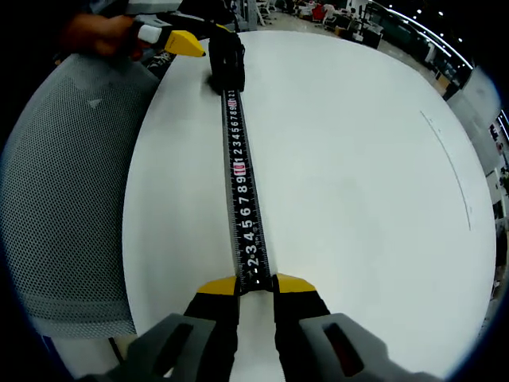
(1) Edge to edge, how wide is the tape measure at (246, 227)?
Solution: approx. 2.5cm
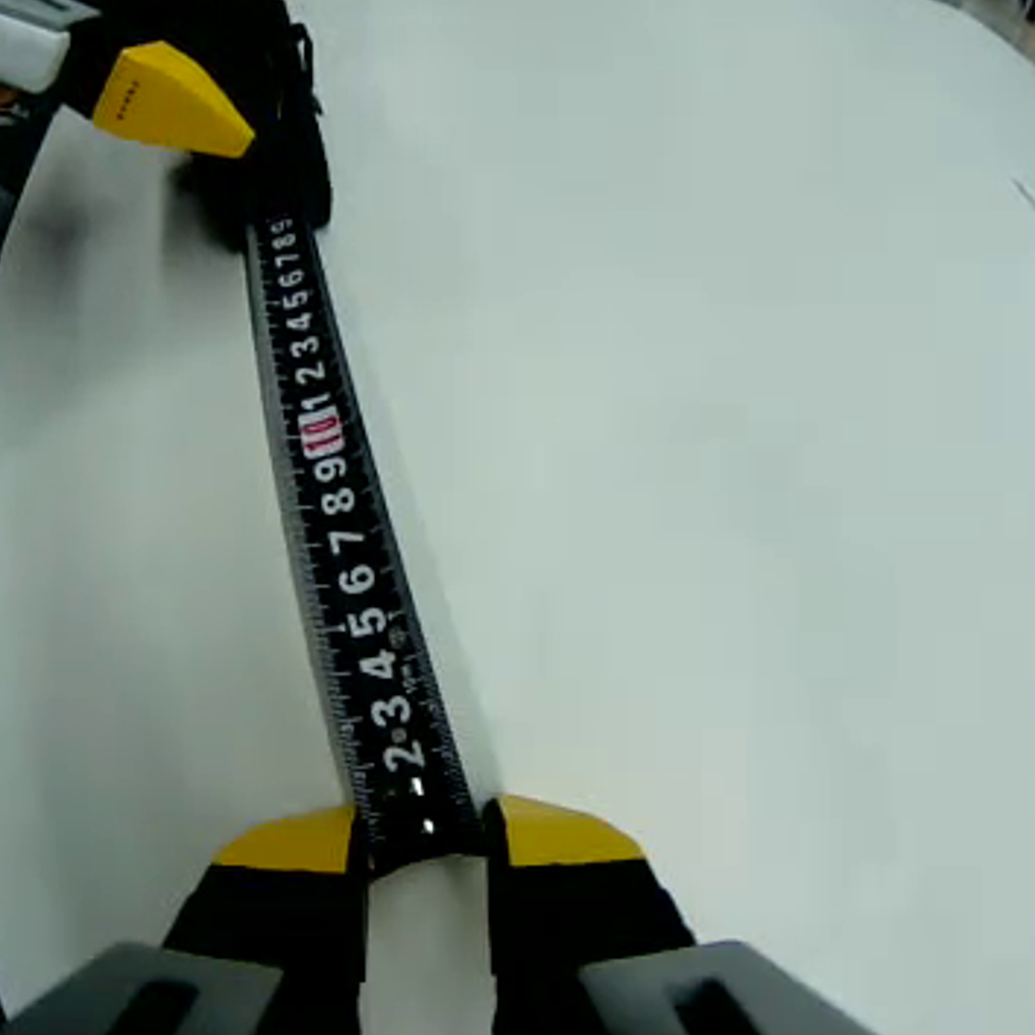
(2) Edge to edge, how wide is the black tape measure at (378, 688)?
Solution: approx. 2.5cm
